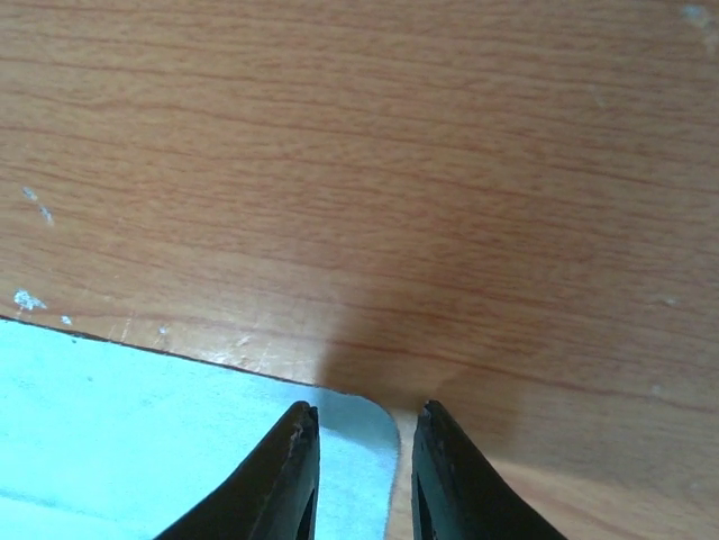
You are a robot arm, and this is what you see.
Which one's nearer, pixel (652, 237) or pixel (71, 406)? pixel (652, 237)
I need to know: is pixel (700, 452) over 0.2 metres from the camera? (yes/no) no
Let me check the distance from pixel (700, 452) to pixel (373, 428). 0.066 metres
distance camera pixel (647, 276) 0.080 metres
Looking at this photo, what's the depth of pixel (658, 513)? 0.091 metres
